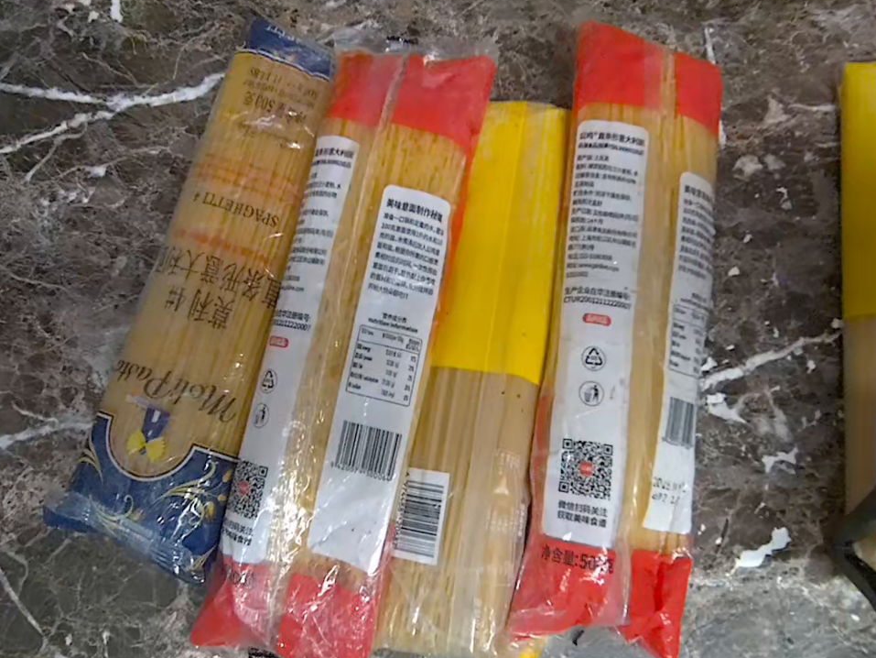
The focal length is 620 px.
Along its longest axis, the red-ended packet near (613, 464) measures 26.4 centimeters.
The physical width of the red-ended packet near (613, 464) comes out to 7.6 centimeters.
